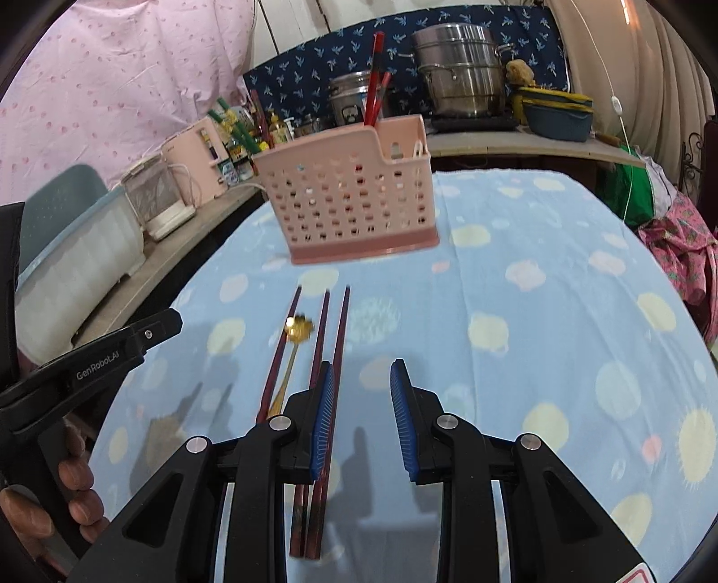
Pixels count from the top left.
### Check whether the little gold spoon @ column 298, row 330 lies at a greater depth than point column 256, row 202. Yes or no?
no

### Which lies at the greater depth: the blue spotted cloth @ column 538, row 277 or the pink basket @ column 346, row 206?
pink basket

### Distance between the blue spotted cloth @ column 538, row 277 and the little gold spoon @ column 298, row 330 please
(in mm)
230

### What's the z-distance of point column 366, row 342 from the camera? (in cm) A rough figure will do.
22

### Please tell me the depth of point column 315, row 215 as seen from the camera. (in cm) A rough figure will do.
30

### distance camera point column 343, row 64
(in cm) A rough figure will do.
86

